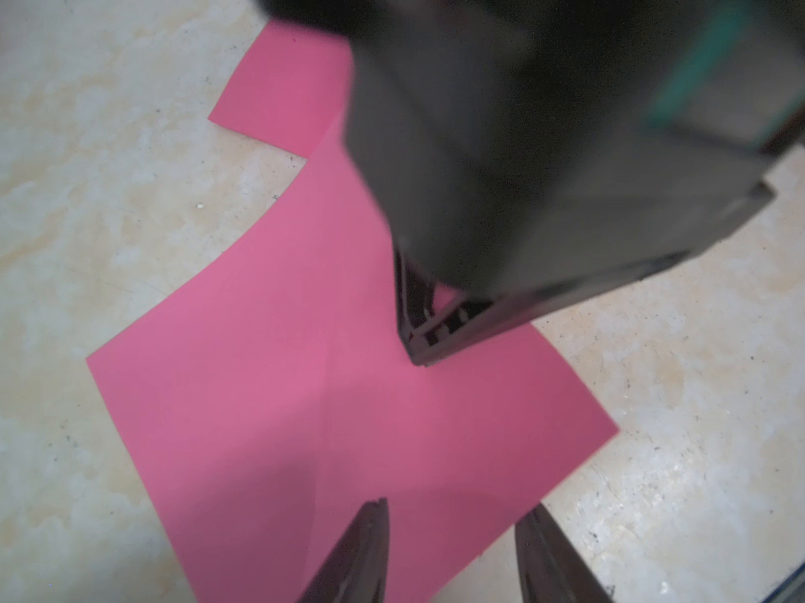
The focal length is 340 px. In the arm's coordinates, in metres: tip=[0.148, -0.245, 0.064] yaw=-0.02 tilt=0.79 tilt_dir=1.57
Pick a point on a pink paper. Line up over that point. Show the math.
Pink paper: pixel (281, 101)
Where the gripper would land: (440, 478)
Offset right in the image ≈ -0.095 m
Offset up in the image ≈ 0.194 m
Image right, in the arm's axes = (cos(yaw), sin(yaw)) = (cos(-0.02), sin(-0.02)) = (1.000, -0.020)
Image up, in the arm's axes = (-sin(yaw), cos(yaw)) = (0.020, 1.000)
Move = offset right * image right + offset up * image up = -0.095 * (1.000, -0.020) + 0.194 * (0.020, 1.000) = (-0.091, 0.196) m
New position = tip + move = (0.148, -0.245) + (-0.091, 0.196) = (0.057, -0.049) m
Length of the move = sqrt((-0.091)^2 + 0.196^2) = 0.216 m
Lined up before the move (within 0.02 m)? 0.216 >= 0.02, so no
